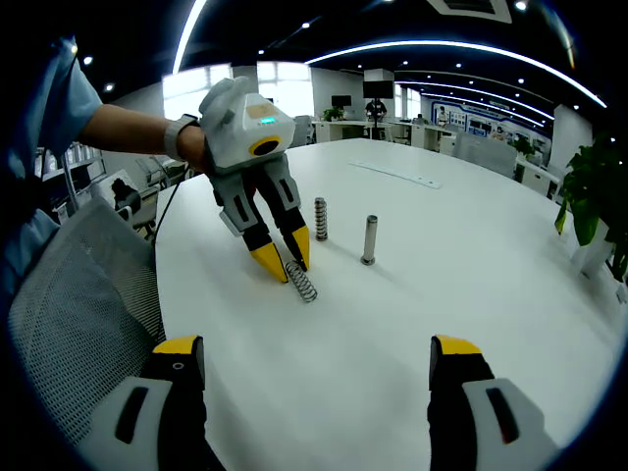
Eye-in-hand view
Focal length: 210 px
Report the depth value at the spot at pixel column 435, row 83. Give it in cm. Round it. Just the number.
439
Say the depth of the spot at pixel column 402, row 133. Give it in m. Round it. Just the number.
4.74
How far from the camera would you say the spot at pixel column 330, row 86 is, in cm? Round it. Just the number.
471
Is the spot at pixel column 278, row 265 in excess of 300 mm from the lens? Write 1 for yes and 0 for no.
0
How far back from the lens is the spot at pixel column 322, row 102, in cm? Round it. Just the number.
483
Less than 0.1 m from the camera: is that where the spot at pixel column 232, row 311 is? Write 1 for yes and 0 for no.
0
